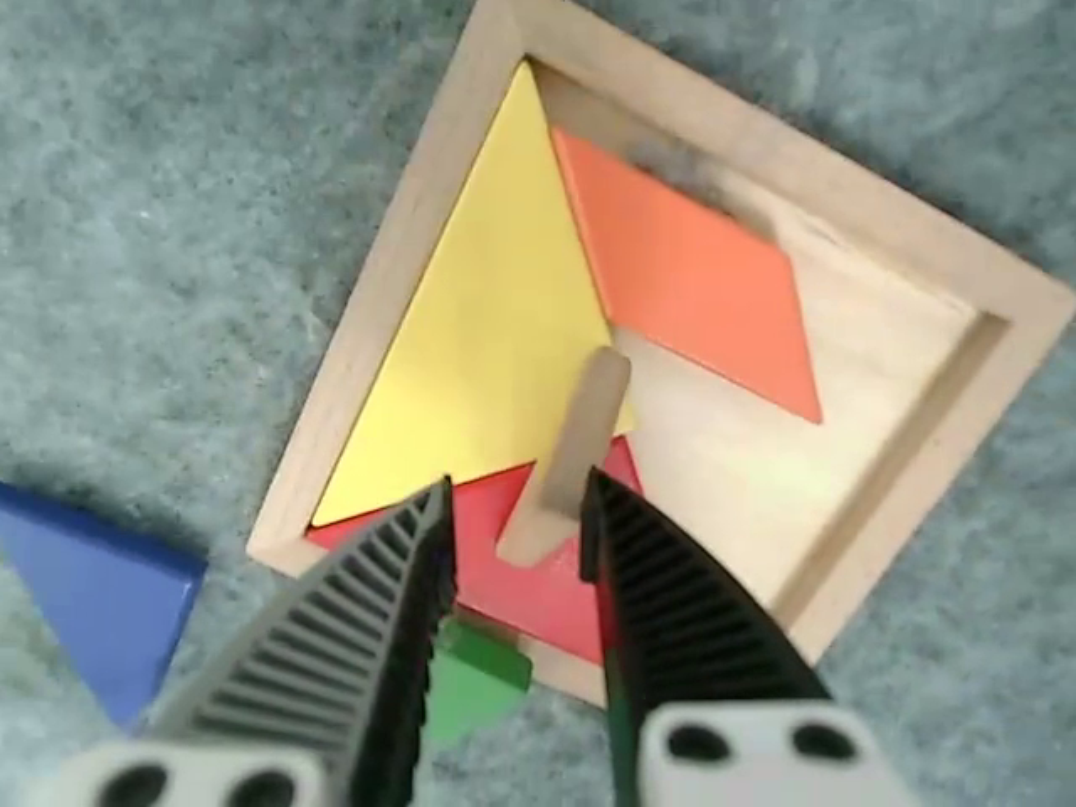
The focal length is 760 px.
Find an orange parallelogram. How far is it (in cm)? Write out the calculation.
Position in the image: (688, 296)
Endpoints: (653, 341), (720, 214)
Span in pixels = sqrt((720 - 653)^2 + (341 - 214)^2) = 144 px
Actual span ≈ 2.3 cm
Depth = focal length * actual span / span in pixels = 760 * 2.3 / 144 = 12.1 cm
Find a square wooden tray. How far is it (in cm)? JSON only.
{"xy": [390, 271], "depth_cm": 12.7}
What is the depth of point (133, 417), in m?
0.143
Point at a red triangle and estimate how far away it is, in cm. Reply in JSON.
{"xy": [555, 597], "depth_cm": 14.7}
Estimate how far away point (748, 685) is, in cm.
8.1
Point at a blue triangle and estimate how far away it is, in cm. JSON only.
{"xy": [103, 589], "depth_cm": 14.6}
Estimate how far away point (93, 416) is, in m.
0.143
